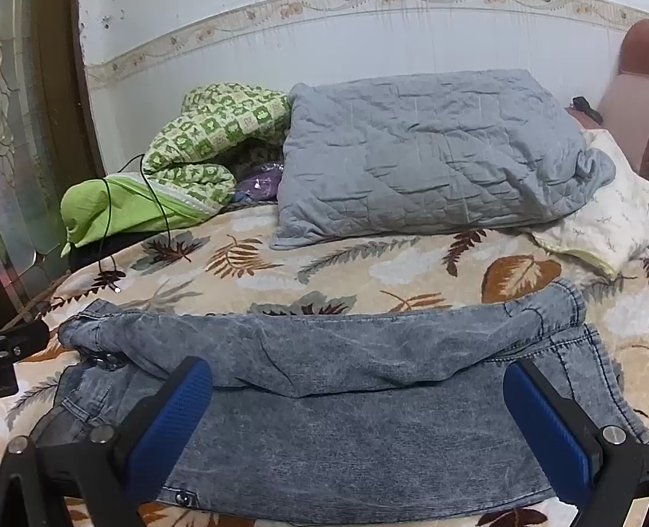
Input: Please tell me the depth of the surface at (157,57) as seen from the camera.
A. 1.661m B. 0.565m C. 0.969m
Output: C. 0.969m
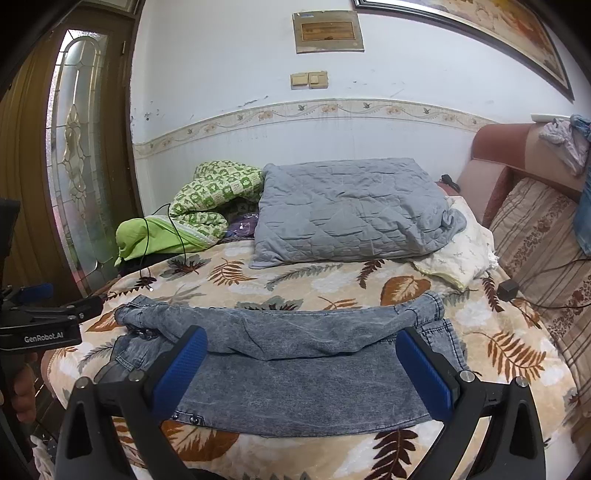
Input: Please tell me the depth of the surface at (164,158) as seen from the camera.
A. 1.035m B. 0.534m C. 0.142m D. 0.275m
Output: A. 1.035m
